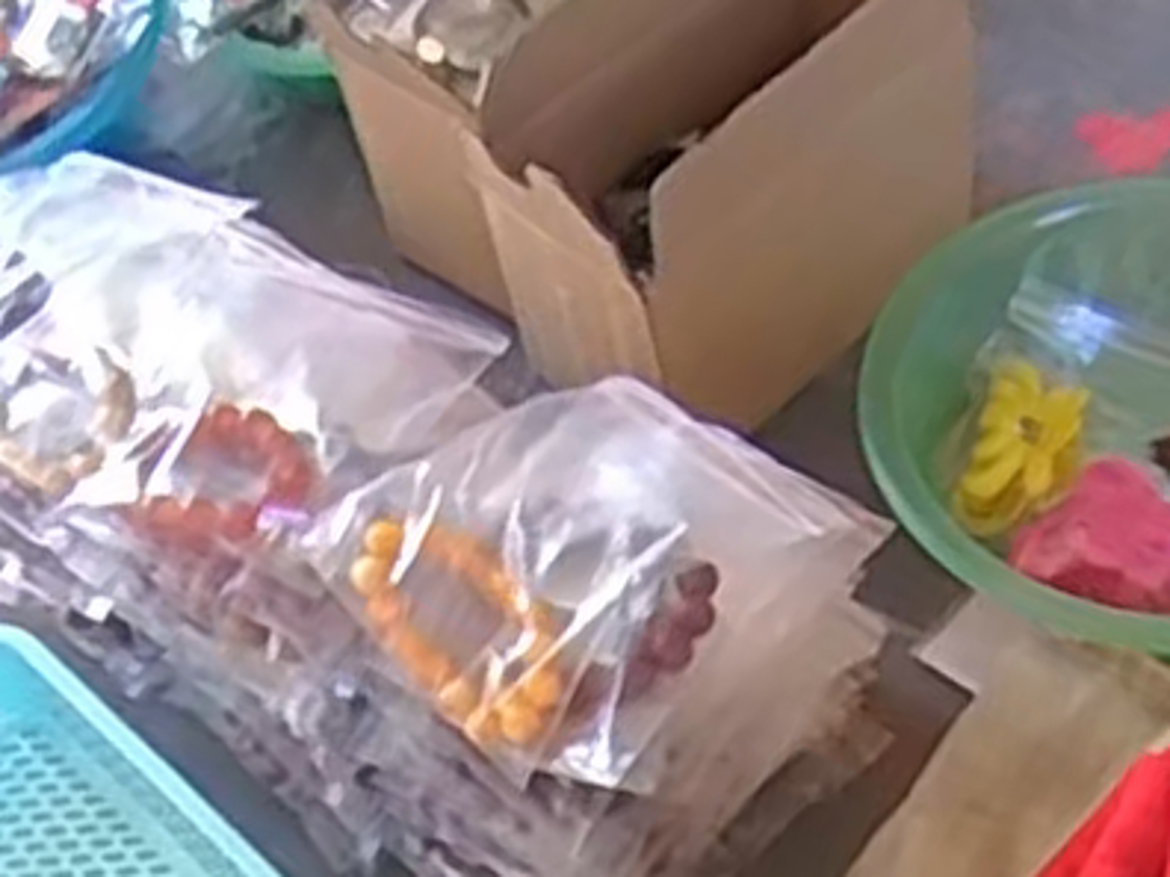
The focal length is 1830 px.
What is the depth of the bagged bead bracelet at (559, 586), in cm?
63.1
